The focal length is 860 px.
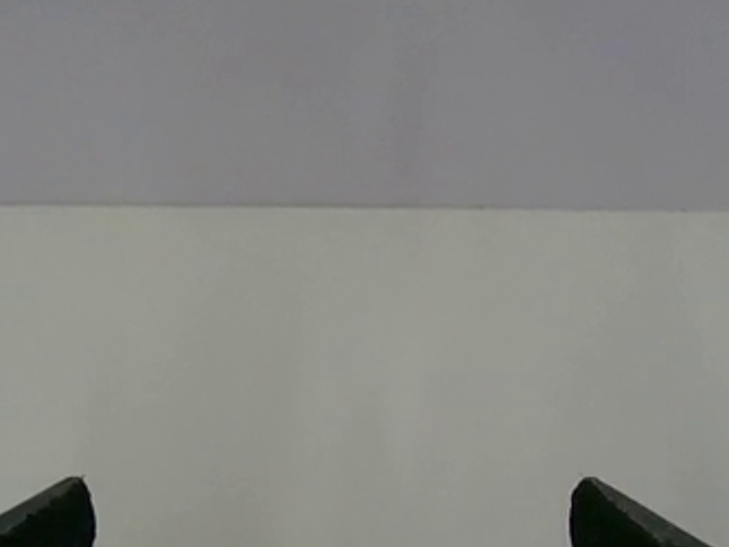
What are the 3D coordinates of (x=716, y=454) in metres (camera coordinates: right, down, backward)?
(0.174, 0.089, -0.418)

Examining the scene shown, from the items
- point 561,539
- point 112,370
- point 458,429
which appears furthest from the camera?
point 112,370

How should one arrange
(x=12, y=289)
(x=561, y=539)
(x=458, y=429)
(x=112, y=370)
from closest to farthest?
(x=561, y=539), (x=458, y=429), (x=112, y=370), (x=12, y=289)

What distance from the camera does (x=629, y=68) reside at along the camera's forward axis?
441 mm

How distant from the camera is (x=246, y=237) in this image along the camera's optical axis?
0.52 meters

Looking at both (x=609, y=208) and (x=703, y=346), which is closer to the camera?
(x=703, y=346)

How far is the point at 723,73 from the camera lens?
0.44 meters

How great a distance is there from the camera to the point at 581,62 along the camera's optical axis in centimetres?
44.0

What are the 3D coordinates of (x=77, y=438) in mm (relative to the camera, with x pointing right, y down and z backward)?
(-150, 86, -438)

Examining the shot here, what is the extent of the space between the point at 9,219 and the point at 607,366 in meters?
0.37

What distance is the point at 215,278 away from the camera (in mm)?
501

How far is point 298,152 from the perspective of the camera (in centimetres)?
49.8

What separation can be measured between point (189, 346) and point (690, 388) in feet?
0.88

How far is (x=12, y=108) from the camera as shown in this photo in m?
0.48

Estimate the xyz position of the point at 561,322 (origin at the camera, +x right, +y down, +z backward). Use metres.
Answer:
(0.108, 0.028, -0.471)

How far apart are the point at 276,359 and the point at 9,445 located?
147 millimetres

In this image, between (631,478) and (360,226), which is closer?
(631,478)

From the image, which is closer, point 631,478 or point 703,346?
point 631,478

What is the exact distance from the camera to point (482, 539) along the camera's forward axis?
15.55 inches

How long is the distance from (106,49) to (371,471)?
253 millimetres

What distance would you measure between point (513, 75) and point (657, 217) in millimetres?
136

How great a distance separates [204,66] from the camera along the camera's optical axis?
455mm

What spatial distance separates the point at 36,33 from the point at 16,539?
0.39 meters
